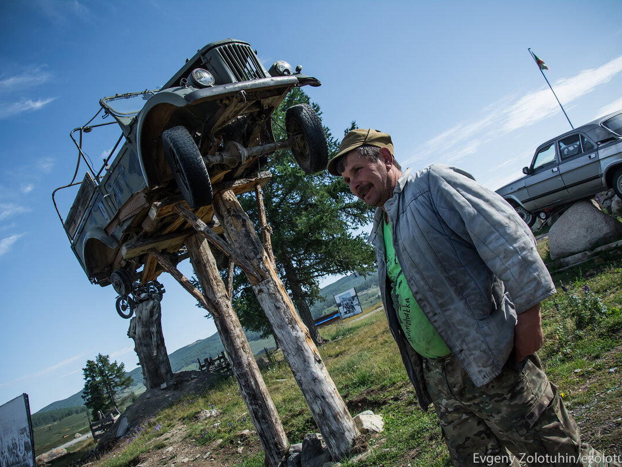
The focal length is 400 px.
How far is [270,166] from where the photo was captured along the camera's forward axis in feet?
54.5

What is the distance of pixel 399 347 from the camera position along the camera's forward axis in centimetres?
233

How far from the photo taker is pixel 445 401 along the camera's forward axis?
2139mm

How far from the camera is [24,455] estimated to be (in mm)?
11387

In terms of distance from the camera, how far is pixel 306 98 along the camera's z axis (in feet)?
61.4

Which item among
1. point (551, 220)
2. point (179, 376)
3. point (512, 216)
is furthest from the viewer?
point (179, 376)

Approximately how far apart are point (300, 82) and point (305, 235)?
11.9 m

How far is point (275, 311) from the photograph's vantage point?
208 inches

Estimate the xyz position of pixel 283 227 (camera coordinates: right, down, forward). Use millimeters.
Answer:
(-1173, -247, 16766)

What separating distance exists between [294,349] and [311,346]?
0.80 ft

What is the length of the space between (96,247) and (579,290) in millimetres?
8336

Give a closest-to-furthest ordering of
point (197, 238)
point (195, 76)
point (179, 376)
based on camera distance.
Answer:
1. point (195, 76)
2. point (197, 238)
3. point (179, 376)

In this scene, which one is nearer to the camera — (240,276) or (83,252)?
(83,252)

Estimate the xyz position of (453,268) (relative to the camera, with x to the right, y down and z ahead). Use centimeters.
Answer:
(66, 16, 188)

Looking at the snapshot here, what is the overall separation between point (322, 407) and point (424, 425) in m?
1.23

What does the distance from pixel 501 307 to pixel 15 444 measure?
14793mm

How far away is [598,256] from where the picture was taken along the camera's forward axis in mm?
7548

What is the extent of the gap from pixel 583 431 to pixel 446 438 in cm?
155

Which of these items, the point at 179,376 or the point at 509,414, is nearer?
the point at 509,414

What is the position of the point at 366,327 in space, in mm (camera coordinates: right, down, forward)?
(2288, 3879, 16628)

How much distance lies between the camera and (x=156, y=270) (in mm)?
7569

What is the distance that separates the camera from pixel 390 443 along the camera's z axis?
4501 millimetres

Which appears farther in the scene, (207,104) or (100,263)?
(100,263)
